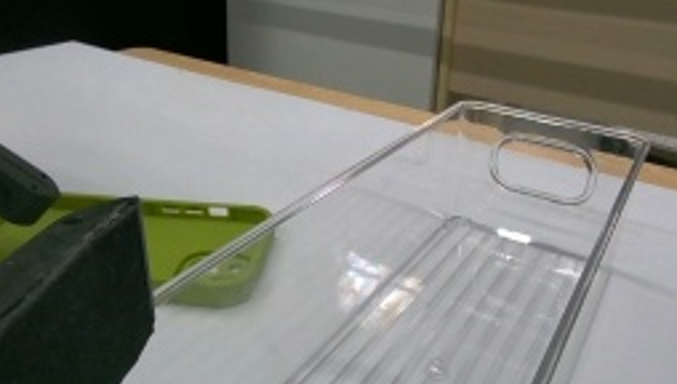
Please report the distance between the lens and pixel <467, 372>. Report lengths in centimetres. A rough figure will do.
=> 23 centimeters.
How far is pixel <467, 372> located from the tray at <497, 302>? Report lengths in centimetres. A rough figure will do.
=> 5 centimeters.
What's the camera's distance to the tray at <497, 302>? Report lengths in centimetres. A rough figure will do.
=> 27 centimeters.
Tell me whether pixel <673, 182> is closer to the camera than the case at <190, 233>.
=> Nope.
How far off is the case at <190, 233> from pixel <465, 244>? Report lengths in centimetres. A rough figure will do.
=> 15 centimeters.
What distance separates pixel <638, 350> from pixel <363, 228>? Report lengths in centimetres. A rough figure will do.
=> 13 centimeters.
